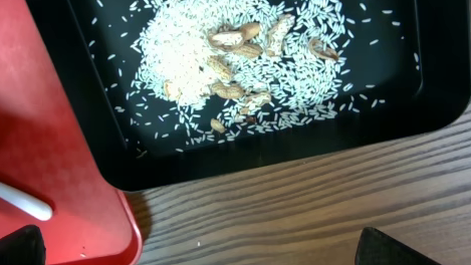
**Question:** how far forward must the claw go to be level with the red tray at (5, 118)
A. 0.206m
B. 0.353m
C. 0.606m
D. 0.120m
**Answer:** A

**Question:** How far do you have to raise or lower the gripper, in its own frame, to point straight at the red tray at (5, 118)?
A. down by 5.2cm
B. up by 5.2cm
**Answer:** A

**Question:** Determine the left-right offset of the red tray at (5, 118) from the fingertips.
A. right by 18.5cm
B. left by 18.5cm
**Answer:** B

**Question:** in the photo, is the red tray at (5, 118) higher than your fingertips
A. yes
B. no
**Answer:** A

